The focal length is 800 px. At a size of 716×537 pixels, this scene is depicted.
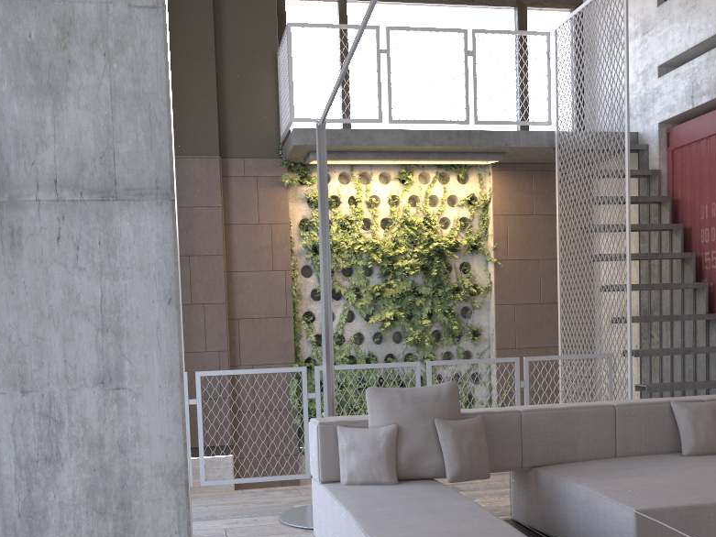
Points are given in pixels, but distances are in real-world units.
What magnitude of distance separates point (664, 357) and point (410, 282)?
2.78 m

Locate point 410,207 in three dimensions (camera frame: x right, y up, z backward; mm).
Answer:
(584, 671, -9223)

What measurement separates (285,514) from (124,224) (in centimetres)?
436

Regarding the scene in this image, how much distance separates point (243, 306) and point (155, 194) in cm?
711

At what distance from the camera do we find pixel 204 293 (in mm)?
8415

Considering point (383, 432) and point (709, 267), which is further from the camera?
point (709, 267)

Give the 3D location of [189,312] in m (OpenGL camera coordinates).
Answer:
(-1.76, -0.45, -8.37)

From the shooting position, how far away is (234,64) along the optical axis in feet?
28.9

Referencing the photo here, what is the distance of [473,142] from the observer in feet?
27.5

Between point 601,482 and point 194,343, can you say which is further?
point 194,343

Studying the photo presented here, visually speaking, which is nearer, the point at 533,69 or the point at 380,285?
the point at 380,285

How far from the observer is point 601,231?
24.7ft

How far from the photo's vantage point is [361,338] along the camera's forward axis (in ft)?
30.1

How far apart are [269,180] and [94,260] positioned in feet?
24.0

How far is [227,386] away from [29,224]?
23.1 ft

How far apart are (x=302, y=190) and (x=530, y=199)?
2590 mm

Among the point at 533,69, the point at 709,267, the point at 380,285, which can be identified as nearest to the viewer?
the point at 709,267

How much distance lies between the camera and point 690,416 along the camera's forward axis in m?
4.90

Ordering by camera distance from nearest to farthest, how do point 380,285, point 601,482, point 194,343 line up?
1. point 601,482
2. point 194,343
3. point 380,285

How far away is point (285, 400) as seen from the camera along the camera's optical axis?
28.3 feet

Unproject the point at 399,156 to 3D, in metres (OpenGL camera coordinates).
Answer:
(0.42, 1.13, -8.48)

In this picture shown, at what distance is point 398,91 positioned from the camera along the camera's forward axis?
30.6 ft

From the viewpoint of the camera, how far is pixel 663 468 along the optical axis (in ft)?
14.7
